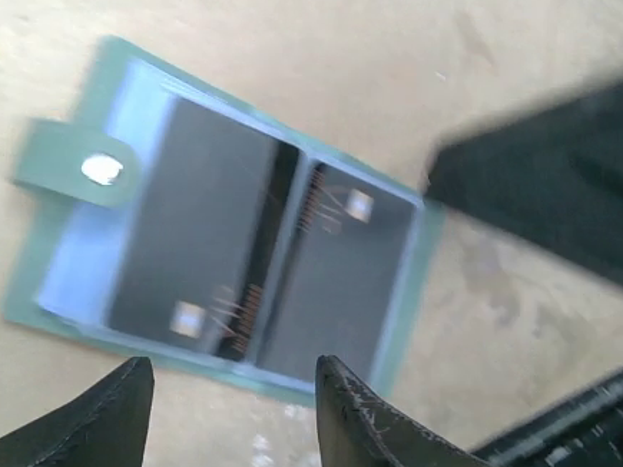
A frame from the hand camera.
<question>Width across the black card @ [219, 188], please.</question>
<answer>around 0.051 meters</answer>
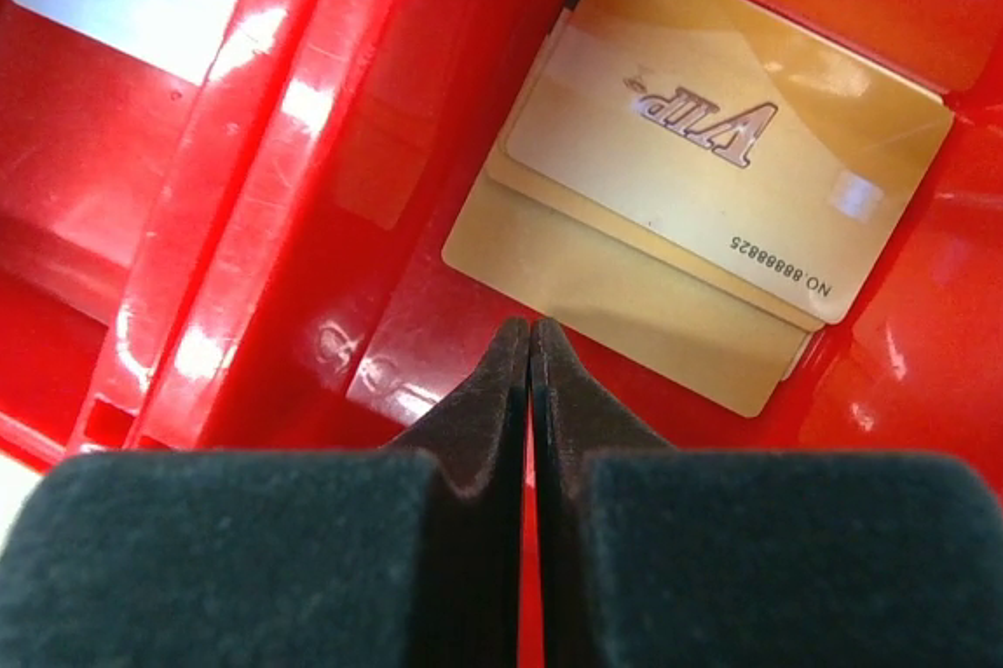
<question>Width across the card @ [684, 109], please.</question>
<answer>around 0.054 meters</answer>
